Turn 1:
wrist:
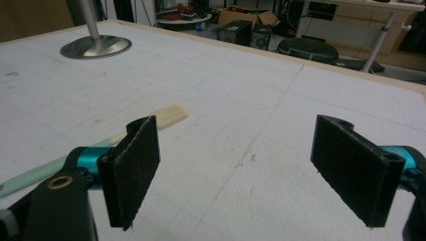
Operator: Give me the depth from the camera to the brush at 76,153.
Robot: 78 mm
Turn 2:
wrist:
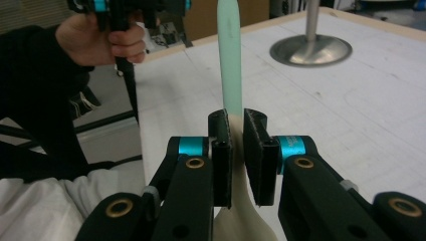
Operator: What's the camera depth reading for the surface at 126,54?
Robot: 317 mm
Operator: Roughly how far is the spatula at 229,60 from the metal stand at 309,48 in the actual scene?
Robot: 351 mm
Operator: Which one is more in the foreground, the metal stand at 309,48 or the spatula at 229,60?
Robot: the spatula
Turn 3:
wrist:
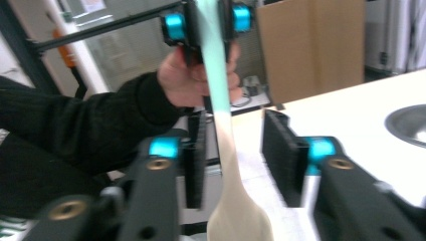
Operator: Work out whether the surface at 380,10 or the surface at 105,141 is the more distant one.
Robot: the surface at 380,10
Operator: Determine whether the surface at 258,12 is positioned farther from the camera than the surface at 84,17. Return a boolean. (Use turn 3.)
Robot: false
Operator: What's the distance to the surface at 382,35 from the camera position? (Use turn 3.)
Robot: 1909 mm
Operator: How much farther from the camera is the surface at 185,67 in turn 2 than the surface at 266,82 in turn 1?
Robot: 74 mm
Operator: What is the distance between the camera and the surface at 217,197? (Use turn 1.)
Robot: 196 mm
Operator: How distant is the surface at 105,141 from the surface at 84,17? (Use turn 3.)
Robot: 2300 mm
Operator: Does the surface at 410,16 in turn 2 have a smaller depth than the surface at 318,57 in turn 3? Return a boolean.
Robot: false
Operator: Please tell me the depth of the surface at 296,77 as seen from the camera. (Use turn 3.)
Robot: 1883 mm
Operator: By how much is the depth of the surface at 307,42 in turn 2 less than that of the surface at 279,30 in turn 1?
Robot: 2322 mm
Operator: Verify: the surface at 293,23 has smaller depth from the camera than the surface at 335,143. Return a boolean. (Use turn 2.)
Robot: false
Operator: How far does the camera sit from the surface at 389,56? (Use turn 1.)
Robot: 2023 mm
